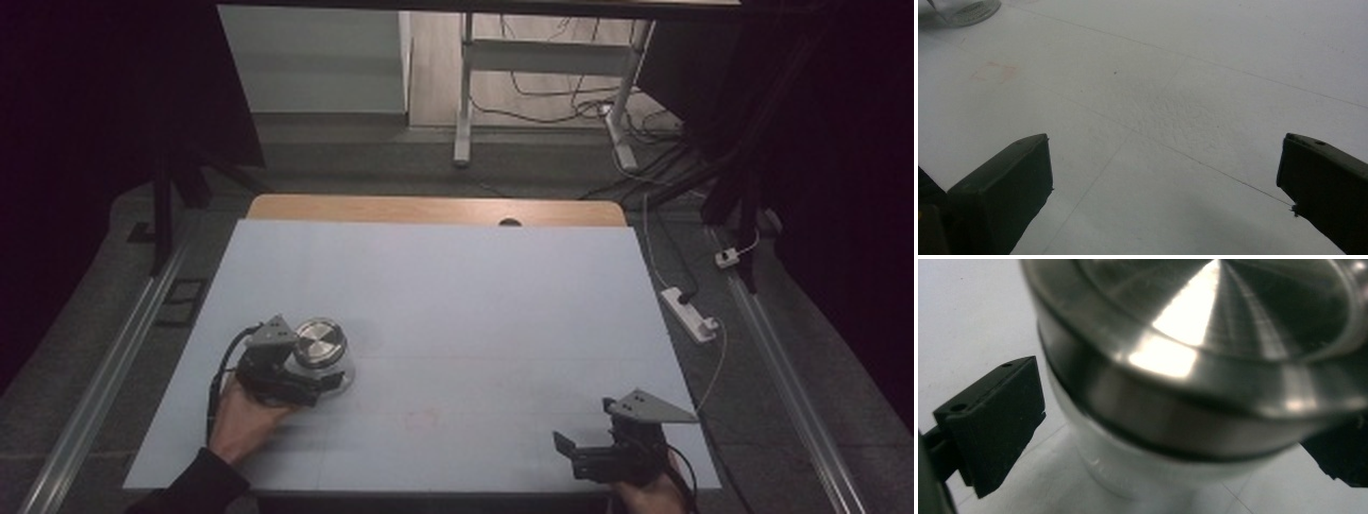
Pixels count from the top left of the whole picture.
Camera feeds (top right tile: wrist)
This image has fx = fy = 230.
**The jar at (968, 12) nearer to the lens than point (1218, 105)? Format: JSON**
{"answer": false}

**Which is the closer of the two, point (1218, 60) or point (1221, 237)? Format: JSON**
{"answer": "point (1221, 237)"}

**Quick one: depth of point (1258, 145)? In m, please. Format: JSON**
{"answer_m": 0.156}

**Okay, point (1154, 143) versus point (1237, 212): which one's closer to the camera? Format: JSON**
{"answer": "point (1237, 212)"}

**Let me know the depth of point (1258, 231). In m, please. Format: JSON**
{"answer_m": 0.128}

